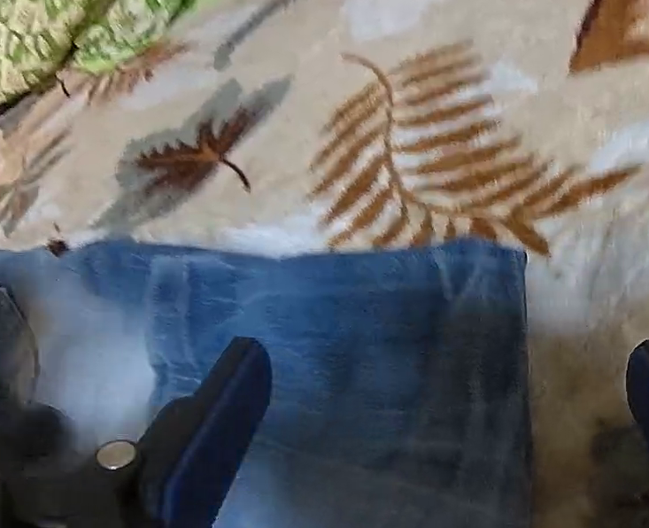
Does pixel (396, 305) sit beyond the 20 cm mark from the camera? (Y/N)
N
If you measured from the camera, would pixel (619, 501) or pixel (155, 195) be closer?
pixel (619, 501)
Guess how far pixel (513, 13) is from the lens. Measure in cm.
26.8 cm
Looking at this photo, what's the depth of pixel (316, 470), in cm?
17.2 cm
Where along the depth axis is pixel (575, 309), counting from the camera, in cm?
17.6 cm
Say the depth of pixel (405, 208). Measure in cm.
24.4 cm
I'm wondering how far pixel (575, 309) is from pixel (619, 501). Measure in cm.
7.1 cm
